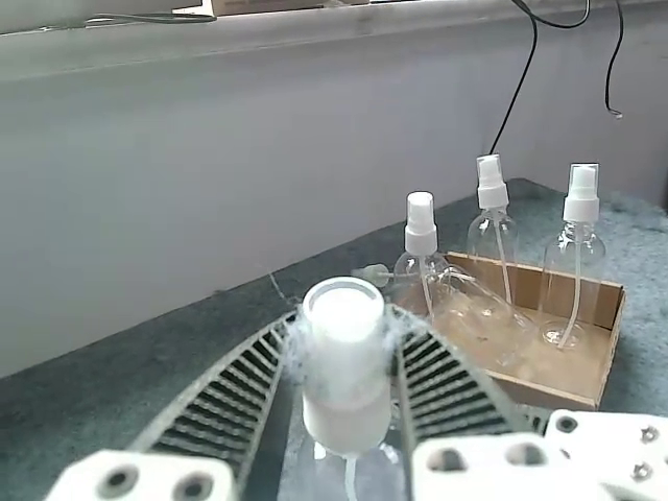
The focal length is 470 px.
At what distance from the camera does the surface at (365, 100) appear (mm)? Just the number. 564
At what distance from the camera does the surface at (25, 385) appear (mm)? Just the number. 389
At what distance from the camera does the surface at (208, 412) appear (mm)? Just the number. 94
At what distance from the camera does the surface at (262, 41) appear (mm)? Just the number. 465
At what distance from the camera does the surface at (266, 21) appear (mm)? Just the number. 459
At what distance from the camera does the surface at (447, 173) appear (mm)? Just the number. 697
